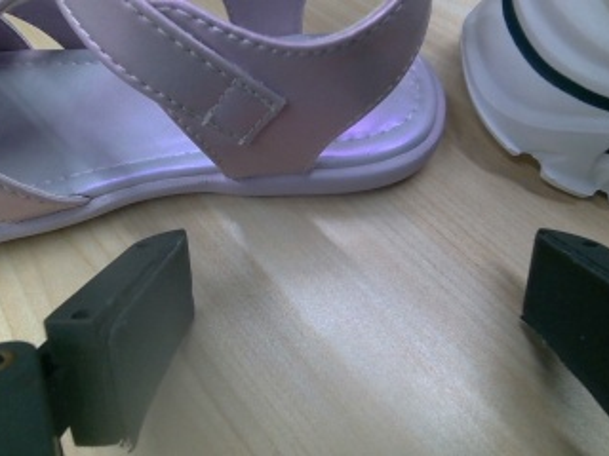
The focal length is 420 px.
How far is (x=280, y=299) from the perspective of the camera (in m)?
0.101

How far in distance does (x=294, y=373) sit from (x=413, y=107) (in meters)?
0.079

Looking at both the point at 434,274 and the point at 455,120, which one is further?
the point at 455,120

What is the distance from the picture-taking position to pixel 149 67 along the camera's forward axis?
72 mm

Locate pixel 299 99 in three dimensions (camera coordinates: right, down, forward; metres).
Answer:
(-0.001, -0.025, 0.080)

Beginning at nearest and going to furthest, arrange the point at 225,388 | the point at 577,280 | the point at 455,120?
the point at 577,280
the point at 225,388
the point at 455,120

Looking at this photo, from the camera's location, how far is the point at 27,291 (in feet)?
0.345

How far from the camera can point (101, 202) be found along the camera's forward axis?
0.115 metres

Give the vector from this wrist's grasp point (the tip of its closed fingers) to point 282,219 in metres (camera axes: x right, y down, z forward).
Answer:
(-0.019, -0.009, 0.000)

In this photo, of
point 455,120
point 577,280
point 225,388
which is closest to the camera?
point 577,280

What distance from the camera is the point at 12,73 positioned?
0.416 feet

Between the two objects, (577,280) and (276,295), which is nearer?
(577,280)

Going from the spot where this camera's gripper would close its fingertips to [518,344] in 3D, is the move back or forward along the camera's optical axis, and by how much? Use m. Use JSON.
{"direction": "back", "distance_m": 0.018}

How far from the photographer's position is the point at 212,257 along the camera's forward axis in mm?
108

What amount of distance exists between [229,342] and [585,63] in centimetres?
10.5

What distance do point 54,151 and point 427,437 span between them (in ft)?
0.392

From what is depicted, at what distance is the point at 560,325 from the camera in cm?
7.6

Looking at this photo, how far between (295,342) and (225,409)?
0.81 inches

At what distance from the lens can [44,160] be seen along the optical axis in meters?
0.116

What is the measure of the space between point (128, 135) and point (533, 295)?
111 millimetres

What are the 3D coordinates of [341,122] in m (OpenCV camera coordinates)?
(0.008, -0.022, 0.087)

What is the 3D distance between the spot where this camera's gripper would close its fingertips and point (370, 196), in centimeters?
1.6

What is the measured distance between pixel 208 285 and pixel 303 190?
35 millimetres

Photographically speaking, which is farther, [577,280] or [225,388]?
[225,388]

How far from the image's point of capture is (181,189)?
0.380 feet

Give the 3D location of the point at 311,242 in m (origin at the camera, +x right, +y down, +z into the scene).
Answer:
(0.002, 0.004, 0.108)

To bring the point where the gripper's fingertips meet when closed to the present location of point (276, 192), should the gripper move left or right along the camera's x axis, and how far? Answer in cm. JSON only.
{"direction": "left", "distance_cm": 2.1}
